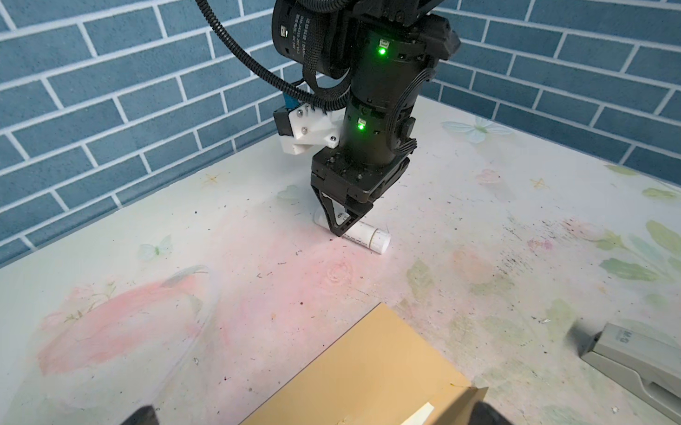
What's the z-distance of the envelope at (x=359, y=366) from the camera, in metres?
Roughly 0.289 metres from the viewpoint.

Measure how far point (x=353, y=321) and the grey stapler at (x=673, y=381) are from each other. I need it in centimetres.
It comes to 25.2 centimetres.

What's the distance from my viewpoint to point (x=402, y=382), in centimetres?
28.0 centimetres, roughly.

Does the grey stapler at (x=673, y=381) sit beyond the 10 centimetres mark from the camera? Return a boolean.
true

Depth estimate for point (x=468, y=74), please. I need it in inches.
About 27.2 inches from the camera.

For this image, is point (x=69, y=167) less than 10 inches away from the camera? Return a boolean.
false

